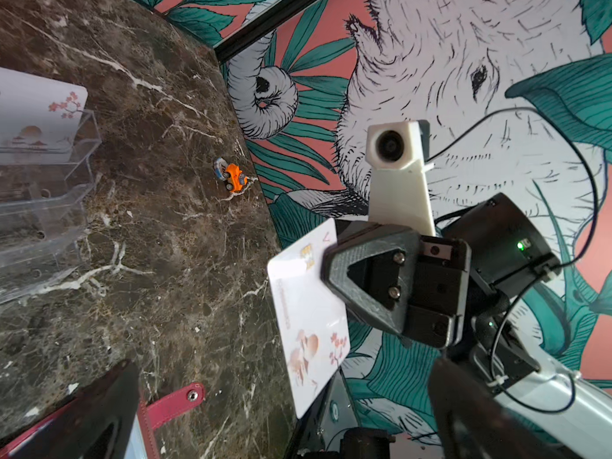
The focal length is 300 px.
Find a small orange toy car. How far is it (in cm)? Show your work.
Location: (228, 173)
Edge pixels: (217, 159), (242, 189)
Size in the image = √((242 - 217)² + (189 - 159)²) = 39 px
True size ≈ 6.9 cm
Depth = focal length · true size / size in the image = 300 · 6.9 / 39 = 53.1 cm
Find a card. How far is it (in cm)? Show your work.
Location: (308, 307)
Edge pixels: (300, 238), (319, 392)
Size in the image = √((319 - 300)² + (392 - 238)²) = 155 px
True size ≈ 8.5 cm
Depth = focal length · true size / size in the image = 300 · 8.5 / 155 = 16.5 cm
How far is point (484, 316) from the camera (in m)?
0.265
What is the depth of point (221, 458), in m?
0.348
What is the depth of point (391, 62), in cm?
62.5
